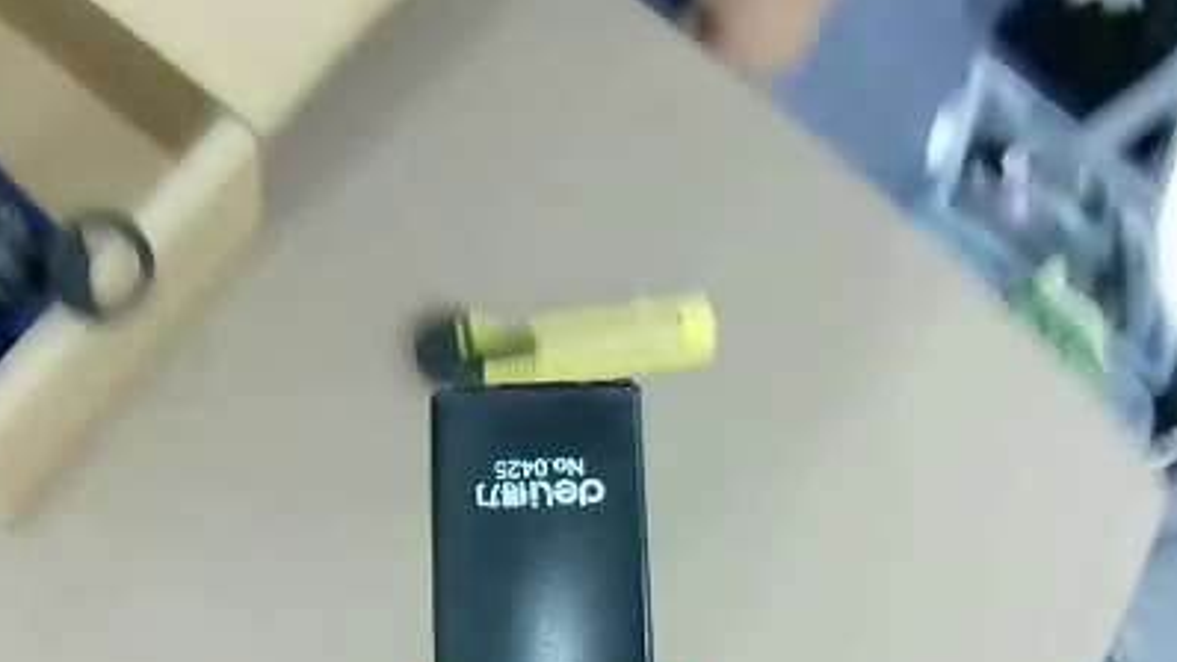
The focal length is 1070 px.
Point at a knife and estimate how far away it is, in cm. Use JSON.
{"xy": [566, 338], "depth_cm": 49.6}
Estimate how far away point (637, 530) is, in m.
0.122
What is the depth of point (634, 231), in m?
0.523
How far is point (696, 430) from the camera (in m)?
0.509
